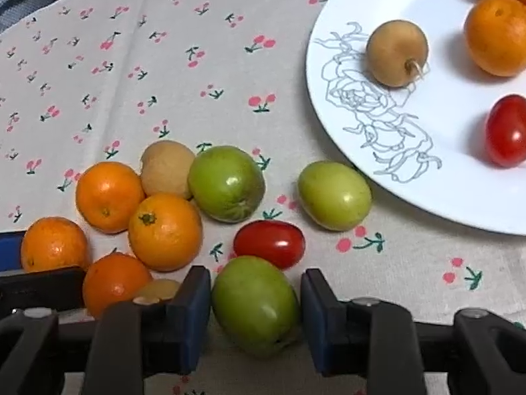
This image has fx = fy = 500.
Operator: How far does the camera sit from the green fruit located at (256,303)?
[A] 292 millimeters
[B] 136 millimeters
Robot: [B]
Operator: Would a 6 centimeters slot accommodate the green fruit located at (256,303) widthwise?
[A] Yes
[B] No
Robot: [A]
